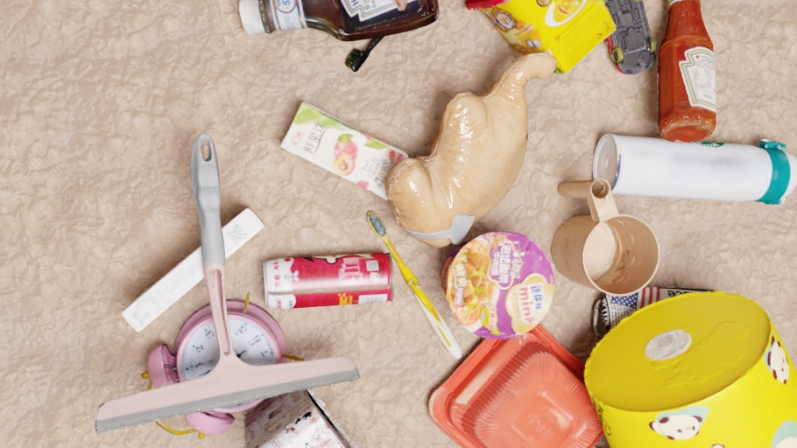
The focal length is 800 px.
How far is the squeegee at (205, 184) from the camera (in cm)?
74.2
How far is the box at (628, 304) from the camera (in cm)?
90.0
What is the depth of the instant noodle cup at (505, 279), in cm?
84.7
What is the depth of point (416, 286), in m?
0.867
